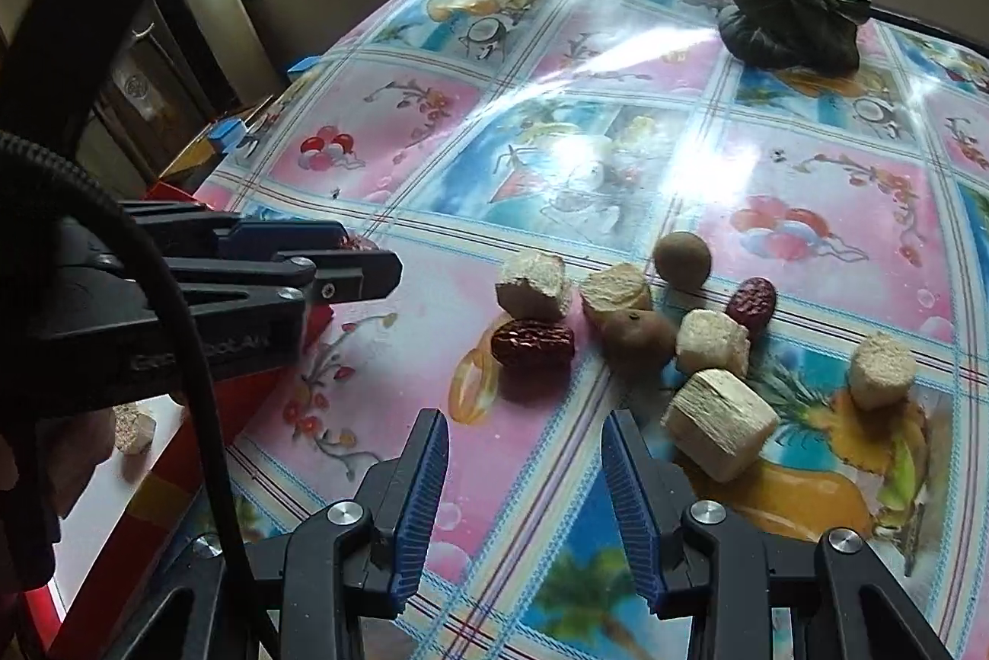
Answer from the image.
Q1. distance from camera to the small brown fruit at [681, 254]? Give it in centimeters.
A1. ~16.6 cm

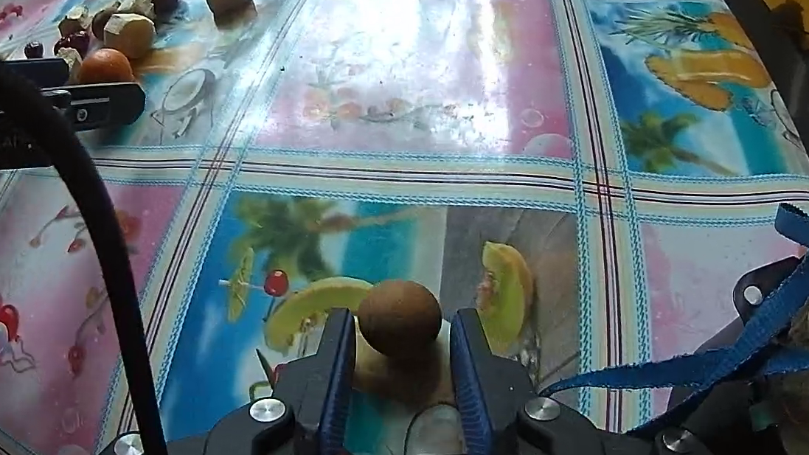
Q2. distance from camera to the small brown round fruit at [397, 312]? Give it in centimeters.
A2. ~11.6 cm

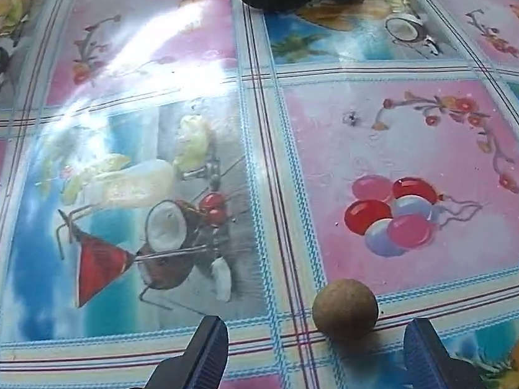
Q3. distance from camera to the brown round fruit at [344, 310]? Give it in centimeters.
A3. ~12.5 cm

